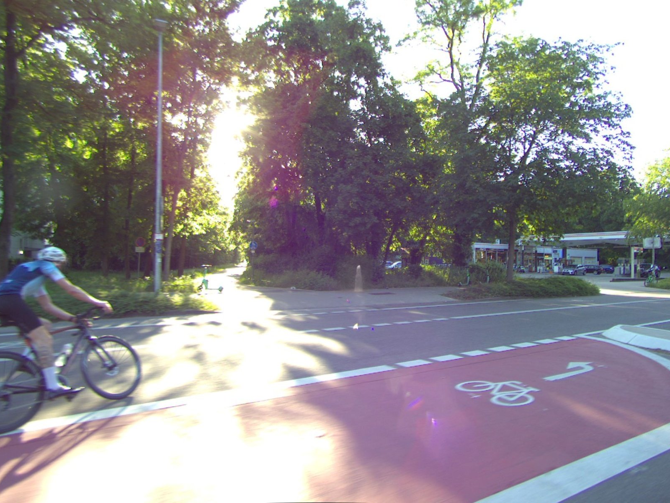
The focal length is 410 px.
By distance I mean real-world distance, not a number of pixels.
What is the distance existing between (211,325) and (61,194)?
86.4ft

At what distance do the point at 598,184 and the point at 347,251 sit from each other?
17.6 m

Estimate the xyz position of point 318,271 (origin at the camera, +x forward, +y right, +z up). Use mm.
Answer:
(21976, -907, -1029)

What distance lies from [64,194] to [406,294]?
83.1ft

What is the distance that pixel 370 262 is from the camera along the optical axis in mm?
22250

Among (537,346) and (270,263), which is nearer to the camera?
(537,346)

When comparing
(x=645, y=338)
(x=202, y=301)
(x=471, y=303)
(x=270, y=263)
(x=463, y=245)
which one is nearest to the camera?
(x=645, y=338)

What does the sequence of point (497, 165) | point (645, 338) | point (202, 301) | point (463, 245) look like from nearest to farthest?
1. point (645, 338)
2. point (202, 301)
3. point (497, 165)
4. point (463, 245)

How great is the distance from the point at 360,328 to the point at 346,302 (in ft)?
21.9

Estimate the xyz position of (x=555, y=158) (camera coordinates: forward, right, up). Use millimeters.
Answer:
(16510, 8622, 3492)

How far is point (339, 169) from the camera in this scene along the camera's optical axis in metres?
21.8

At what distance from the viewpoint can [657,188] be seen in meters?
32.4

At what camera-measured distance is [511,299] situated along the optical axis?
16264 millimetres

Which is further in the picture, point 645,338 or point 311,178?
point 311,178

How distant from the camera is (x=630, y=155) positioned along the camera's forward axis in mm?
17447

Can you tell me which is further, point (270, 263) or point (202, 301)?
point (270, 263)

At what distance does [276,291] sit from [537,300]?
10416 mm

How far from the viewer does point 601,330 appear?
27.7ft

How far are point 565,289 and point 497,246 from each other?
4477 centimetres

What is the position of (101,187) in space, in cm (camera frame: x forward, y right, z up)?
(2571, -1485, 386)

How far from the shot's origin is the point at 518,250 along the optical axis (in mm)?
66441

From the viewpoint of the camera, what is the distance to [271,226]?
39.4m

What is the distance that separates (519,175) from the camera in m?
16.7
